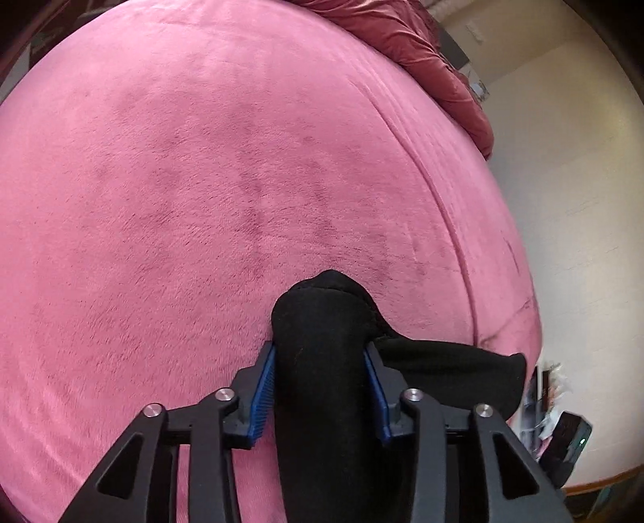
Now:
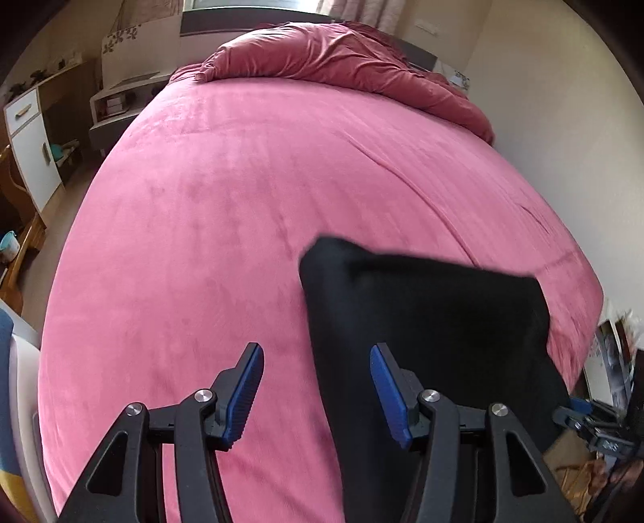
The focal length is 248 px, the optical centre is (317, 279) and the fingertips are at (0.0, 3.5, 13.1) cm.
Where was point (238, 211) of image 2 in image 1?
[185, 157]
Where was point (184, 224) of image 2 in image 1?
[85, 162]
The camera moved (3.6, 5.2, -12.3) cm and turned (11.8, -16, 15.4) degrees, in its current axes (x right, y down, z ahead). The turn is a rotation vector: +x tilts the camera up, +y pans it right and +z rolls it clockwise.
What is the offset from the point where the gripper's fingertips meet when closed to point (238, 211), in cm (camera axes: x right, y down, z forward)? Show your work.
Same point in image 1: (185, 157)
Lens distortion: too large to triangulate
Estimated depth ≈ 27.6 cm
Right of the camera ≈ -9.3 cm
Down from the camera ≈ -8.1 cm
From the fingertips = (right, down, depth) − fingertips = (-9.3, -8.1, 27.6) − (0.0, 3.5, 13.1) = (-9.3, -11.6, 14.5) cm
If I closed now, would that point be between the fingertips? no
